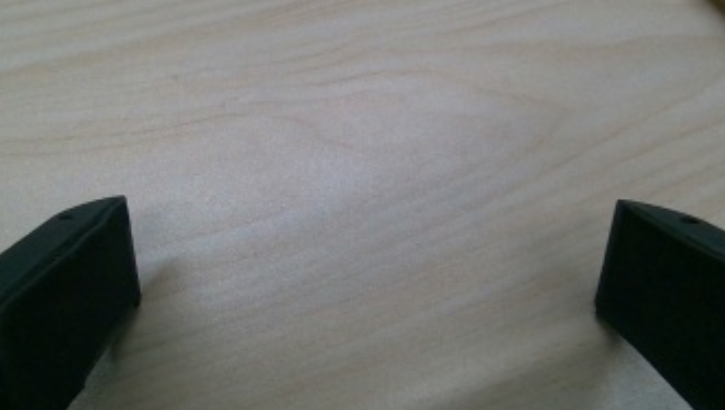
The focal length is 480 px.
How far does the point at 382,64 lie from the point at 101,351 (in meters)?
0.093

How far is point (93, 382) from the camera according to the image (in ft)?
0.291

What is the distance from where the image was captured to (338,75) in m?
0.123

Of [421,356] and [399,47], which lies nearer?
[421,356]

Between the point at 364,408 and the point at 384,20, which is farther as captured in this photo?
the point at 384,20

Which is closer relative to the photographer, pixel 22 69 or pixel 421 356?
pixel 421 356

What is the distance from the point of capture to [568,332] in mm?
101

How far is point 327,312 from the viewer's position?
0.099 meters

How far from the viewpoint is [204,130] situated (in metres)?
0.114

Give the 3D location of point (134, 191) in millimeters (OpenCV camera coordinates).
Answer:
(-53, -3, 106)

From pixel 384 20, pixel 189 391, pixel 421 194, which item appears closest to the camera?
pixel 189 391

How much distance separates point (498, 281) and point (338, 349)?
3.7 centimetres

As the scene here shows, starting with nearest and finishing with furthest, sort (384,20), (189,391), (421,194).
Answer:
(189,391), (421,194), (384,20)

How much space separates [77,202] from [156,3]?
2.46 inches

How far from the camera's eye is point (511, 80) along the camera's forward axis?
127 millimetres

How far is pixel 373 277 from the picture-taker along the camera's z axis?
102mm

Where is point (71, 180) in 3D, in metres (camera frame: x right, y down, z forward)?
(-0.068, -0.006, 0.105)

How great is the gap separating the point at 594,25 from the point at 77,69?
0.464 feet

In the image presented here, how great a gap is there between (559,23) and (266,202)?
0.097m

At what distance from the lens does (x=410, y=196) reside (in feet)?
0.364

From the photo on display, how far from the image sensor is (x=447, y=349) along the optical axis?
0.098 metres

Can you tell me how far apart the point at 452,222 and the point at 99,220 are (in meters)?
0.072

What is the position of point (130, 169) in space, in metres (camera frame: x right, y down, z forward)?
(-0.055, -0.008, 0.108)
